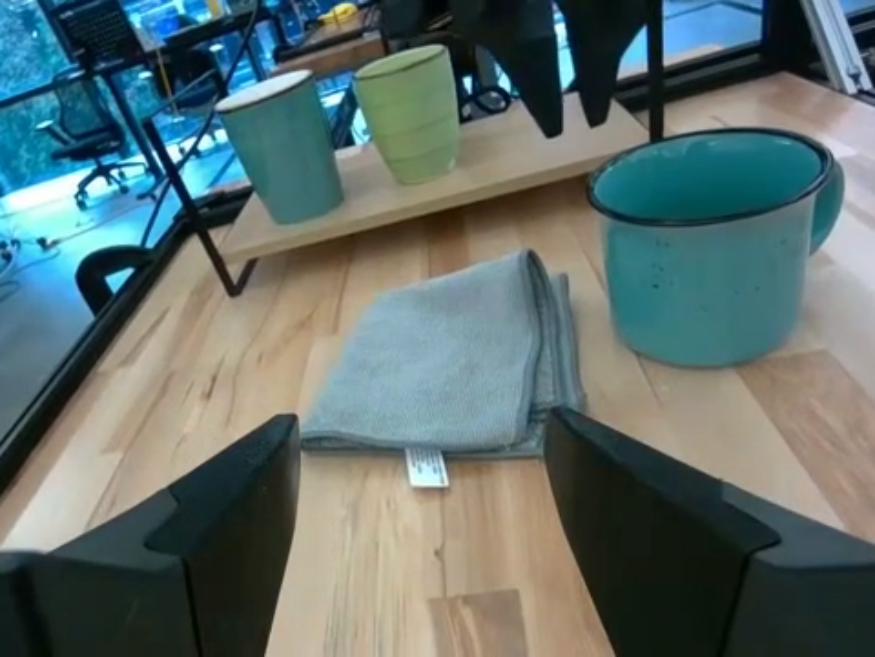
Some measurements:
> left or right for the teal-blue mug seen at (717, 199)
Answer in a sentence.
Compared with the jaws, the teal-blue mug seen at (717, 199) is off to the right.
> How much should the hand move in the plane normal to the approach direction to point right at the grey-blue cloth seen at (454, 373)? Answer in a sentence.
The sideways and vertical offset from the gripper's axis to the grey-blue cloth seen at (454, 373) is 4.4 cm to the right and 9.0 cm down.
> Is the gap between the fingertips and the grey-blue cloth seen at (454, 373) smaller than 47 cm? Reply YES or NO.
YES.
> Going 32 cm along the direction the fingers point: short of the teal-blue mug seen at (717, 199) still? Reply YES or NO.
NO.
